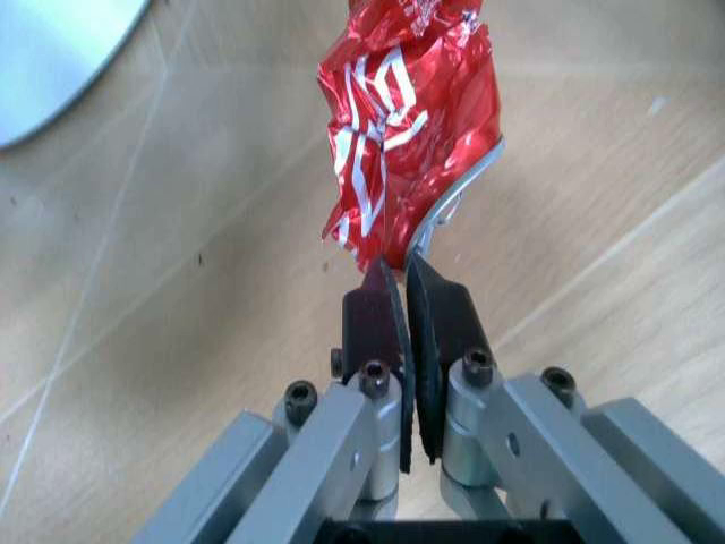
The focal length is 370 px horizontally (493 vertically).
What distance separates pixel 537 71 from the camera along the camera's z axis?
0.20 meters

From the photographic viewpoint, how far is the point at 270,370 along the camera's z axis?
0.685 ft

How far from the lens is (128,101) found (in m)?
0.32

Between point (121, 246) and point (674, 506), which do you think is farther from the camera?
point (121, 246)

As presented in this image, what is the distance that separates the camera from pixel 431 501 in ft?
0.54

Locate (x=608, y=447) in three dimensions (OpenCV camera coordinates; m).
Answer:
(0.051, 0.026, 0.074)

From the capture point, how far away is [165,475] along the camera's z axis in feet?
0.70

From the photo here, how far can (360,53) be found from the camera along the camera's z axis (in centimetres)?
13.1

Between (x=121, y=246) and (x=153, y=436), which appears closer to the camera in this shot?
(x=153, y=436)

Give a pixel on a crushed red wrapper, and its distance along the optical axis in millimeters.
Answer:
(408,137), 132 millimeters

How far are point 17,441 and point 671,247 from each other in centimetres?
40.8

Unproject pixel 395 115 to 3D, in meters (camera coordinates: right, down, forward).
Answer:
(0.014, -0.043, 0.130)

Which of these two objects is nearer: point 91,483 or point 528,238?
point 528,238

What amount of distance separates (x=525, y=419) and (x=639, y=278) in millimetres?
132

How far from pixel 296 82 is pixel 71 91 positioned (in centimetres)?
23.3

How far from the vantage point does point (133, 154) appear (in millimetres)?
298

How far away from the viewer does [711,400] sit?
14.3 centimetres

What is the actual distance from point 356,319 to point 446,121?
0.06 metres
